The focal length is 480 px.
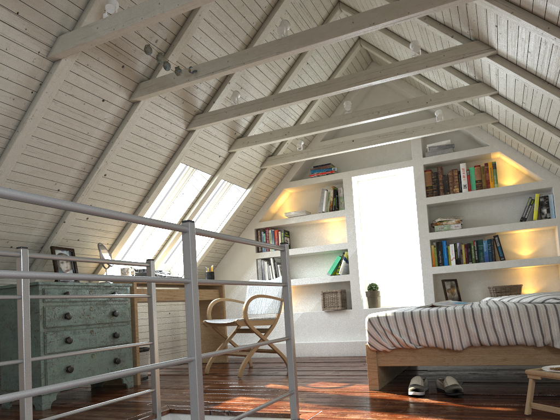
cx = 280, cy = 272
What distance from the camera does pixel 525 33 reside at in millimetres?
2318

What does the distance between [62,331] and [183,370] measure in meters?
1.55

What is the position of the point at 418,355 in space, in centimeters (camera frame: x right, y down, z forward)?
(79, 47, 274)

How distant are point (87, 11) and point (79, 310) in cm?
175

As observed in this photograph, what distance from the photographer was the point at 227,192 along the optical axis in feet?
15.9

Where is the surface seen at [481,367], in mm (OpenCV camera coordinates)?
(1433, 677, 3419)

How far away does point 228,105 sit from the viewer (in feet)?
12.2

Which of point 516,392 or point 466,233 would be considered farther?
point 466,233

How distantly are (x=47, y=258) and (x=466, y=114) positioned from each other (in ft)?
12.1

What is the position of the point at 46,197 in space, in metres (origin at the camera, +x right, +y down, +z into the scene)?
(-0.53, -0.17, 1.08)

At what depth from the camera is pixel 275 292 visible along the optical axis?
13.3ft

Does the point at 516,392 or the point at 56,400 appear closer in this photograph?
the point at 516,392

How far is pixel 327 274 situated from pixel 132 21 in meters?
3.32

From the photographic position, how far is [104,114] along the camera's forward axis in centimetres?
297

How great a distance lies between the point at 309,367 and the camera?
4.06 metres

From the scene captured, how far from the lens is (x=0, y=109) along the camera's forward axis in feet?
8.18

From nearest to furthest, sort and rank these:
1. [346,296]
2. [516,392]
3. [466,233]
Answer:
[516,392]
[466,233]
[346,296]

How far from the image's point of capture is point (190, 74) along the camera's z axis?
9.28ft

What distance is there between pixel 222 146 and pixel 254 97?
0.48 m

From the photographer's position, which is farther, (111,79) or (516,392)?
(111,79)

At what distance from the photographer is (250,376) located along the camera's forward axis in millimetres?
3731

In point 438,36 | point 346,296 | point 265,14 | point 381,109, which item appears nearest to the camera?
point 438,36

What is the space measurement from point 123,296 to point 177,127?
1.60m
